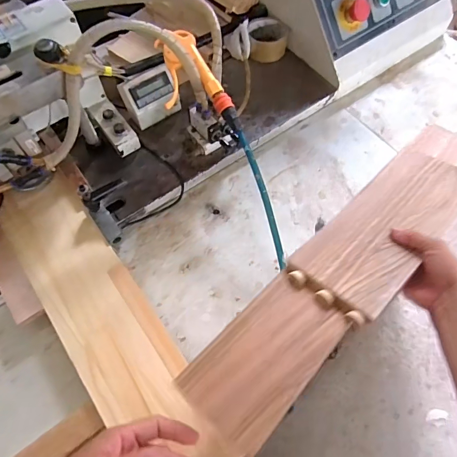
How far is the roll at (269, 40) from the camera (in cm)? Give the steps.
Endpoints: (269, 17), (269, 63)
Physical size ≈ 9.5 cm
Size in the image = 63 - 17 = 46 px
Focal length ≈ 370 px
Depth = focal length * physical size / size in the image = 370 * 9.5 / 46 = 76.4 cm
